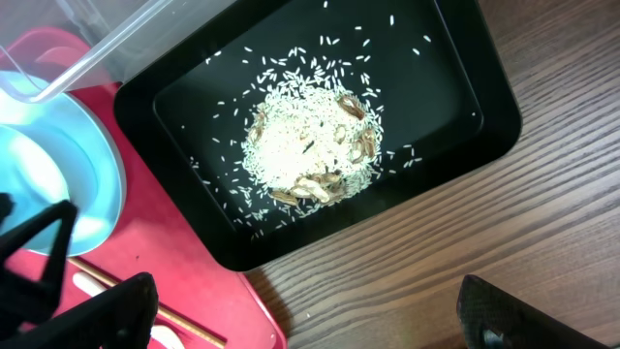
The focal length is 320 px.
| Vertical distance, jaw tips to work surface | 19.5 centimetres |
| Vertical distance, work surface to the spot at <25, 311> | 13.0 centimetres |
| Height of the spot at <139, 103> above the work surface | 1.6 centimetres |
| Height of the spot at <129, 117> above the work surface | 2.9 centimetres |
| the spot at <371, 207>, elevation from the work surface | 2.6 centimetres |
